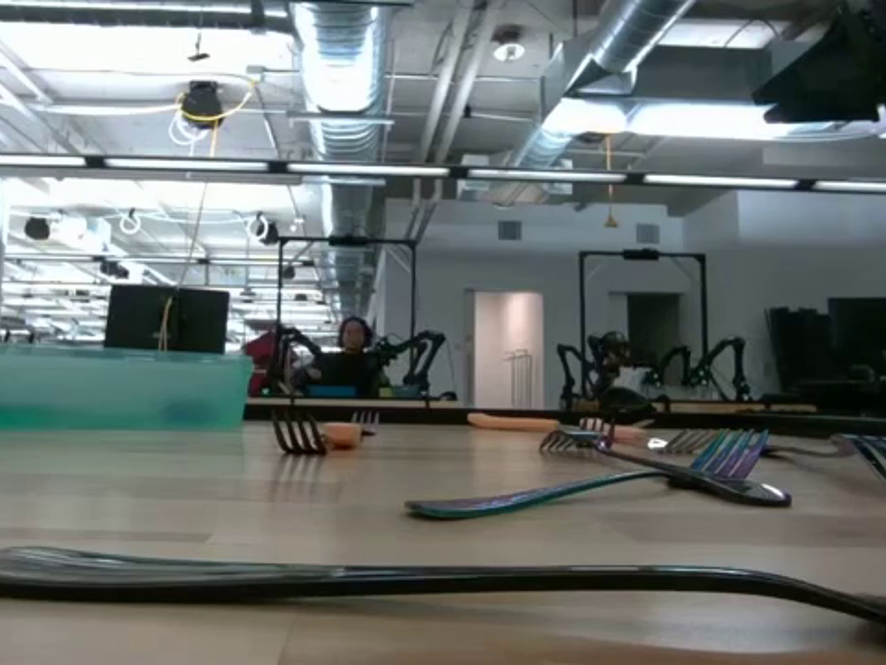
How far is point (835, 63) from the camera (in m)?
0.435
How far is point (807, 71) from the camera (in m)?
0.446
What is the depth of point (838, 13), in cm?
42.5
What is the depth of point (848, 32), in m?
0.421
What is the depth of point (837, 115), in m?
0.488
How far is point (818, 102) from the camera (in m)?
0.494
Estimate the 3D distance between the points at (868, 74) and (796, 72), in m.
0.049
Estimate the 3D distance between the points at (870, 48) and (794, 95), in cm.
5.4
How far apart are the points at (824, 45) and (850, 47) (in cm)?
1.6
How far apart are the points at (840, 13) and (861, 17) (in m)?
0.017
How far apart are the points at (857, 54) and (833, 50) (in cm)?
2.6
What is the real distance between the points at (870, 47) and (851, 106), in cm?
9.1
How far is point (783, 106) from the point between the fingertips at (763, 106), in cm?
2.6
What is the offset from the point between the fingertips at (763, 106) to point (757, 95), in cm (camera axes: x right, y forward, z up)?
-1.9, -2.2, 0.0
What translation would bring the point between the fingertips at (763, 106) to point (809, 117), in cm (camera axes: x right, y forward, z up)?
3.8, -0.1, -0.9
